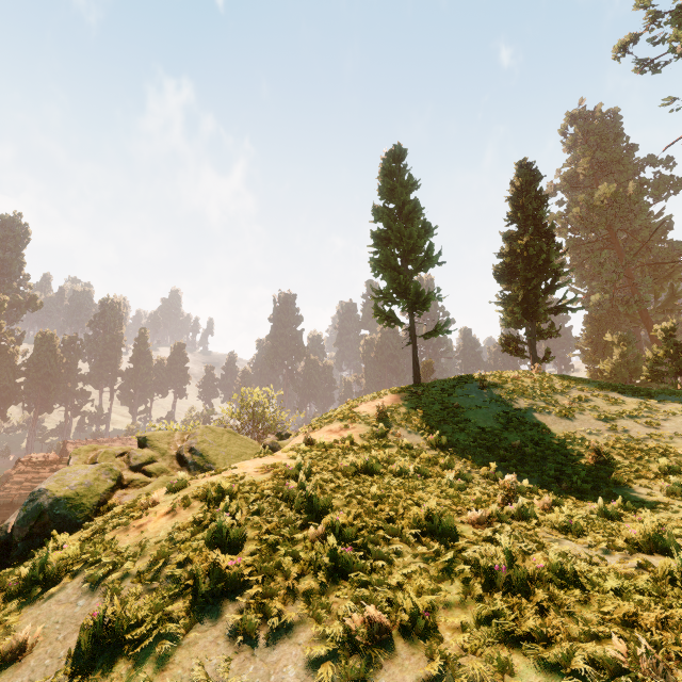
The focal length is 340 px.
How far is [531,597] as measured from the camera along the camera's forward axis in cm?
398

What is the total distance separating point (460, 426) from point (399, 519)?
30.8 ft

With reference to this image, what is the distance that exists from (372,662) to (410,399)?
1410cm

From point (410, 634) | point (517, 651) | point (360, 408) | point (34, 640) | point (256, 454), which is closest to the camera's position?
point (517, 651)

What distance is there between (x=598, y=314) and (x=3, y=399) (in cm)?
11743

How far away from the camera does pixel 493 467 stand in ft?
35.7

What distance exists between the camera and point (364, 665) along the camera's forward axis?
3342 millimetres

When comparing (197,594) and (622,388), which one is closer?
(197,594)

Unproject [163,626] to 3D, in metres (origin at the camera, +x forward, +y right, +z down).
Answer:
(4.15, -2.16, 3.47)

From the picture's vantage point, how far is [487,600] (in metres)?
4.01

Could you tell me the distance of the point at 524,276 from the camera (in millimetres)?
22938

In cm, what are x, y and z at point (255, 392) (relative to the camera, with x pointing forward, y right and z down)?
(5378, -1353, 815)

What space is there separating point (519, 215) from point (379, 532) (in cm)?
2528

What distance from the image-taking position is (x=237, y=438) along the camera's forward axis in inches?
548

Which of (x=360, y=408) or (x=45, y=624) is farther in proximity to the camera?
(x=360, y=408)

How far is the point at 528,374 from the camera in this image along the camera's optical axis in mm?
19234

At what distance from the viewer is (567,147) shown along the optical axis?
64.9 m

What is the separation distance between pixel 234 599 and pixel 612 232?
72.8 meters

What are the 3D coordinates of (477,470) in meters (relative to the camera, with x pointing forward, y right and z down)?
(11.22, 4.51, 4.26)

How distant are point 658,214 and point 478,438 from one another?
7875cm

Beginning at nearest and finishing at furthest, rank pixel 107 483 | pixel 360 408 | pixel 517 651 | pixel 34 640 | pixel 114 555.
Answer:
pixel 517 651, pixel 34 640, pixel 114 555, pixel 107 483, pixel 360 408

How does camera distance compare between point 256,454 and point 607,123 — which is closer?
point 256,454

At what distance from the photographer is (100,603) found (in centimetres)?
440
